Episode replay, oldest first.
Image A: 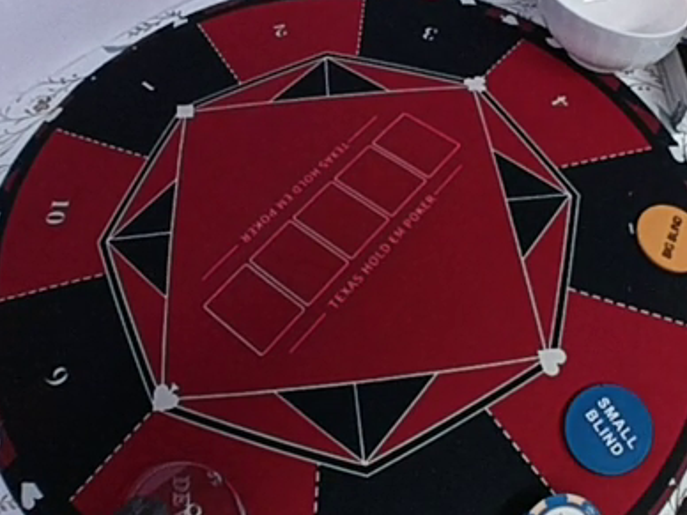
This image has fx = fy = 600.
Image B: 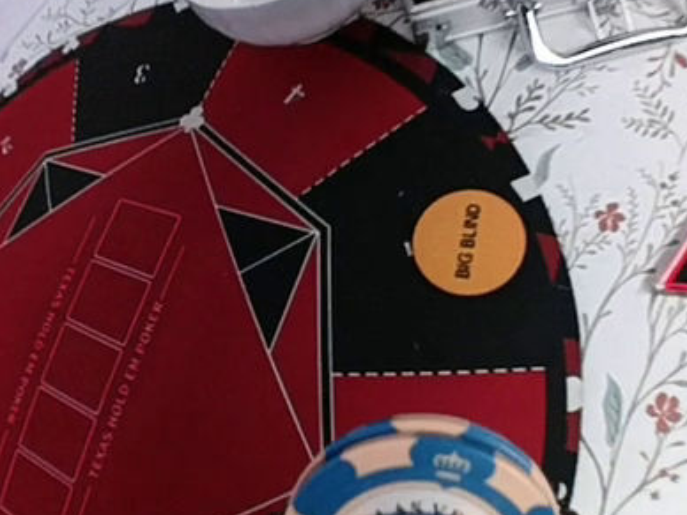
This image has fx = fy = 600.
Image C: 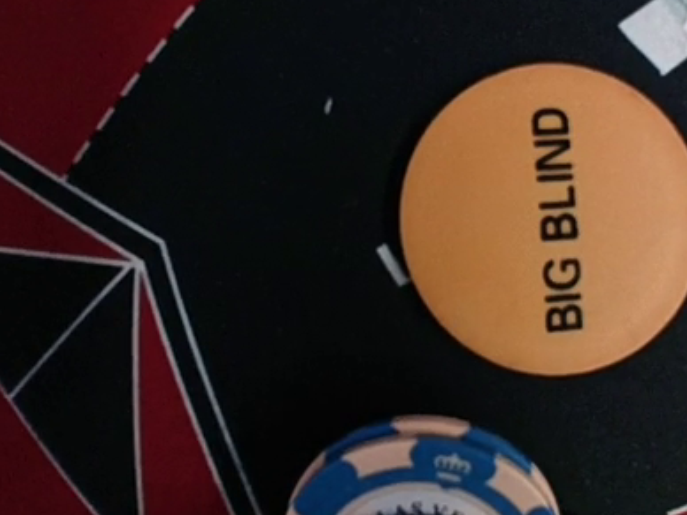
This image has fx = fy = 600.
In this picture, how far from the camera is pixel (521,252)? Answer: 8.9 cm
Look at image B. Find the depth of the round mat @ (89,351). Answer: 29.2 cm
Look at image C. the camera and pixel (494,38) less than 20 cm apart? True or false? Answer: true
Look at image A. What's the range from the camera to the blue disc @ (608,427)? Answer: 27.8 cm
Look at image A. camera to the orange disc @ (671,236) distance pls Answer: 33.6 cm
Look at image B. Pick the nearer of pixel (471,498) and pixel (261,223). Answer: pixel (471,498)
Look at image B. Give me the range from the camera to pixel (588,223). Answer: 24.8 cm
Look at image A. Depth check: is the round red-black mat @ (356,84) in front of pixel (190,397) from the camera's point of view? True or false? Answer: false
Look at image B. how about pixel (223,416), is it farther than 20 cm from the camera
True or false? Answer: true
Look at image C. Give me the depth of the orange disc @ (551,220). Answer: 8.8 cm
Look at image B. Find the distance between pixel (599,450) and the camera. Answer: 21.3 cm
